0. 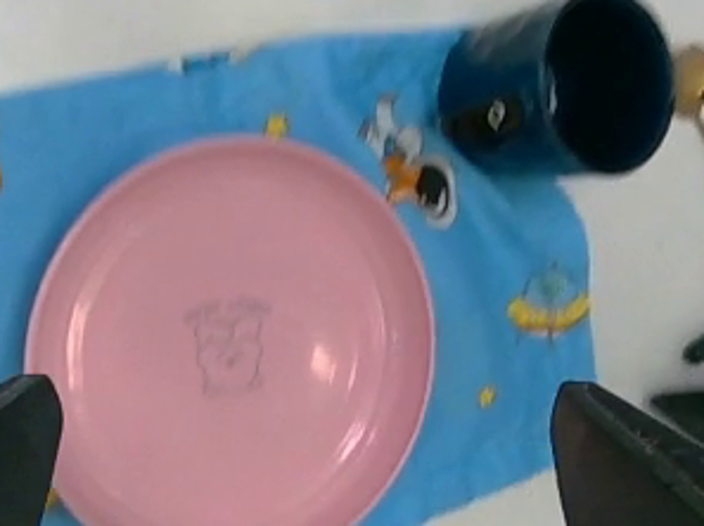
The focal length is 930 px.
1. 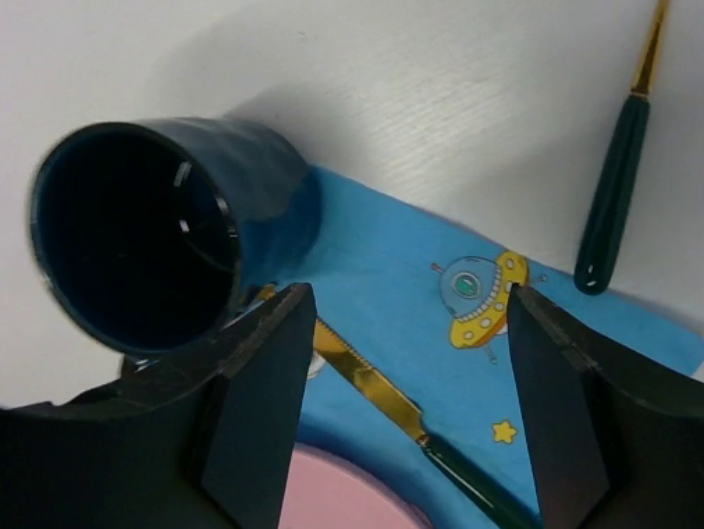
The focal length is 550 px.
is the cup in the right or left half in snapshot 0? right
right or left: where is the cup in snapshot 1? left
